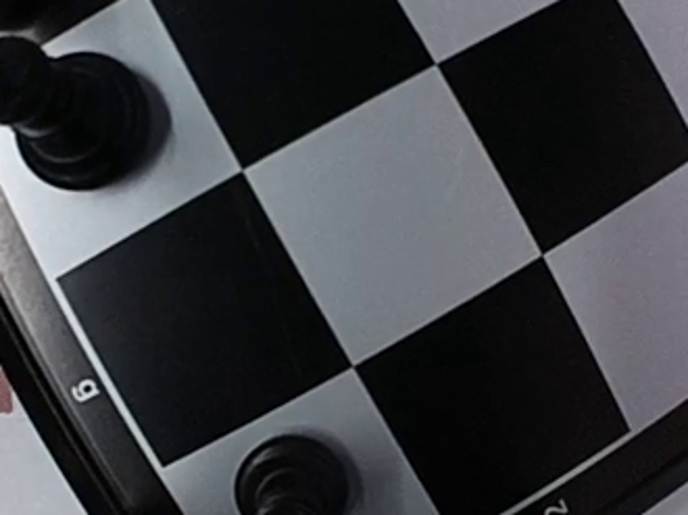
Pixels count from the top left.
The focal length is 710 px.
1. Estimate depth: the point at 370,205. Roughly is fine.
4 in.
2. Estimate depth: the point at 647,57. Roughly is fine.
4 in.
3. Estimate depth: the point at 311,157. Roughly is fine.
4 in.
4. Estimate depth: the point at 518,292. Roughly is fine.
4 in.
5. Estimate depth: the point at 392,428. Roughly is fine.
4 in.
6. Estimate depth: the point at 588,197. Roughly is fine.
4 in.
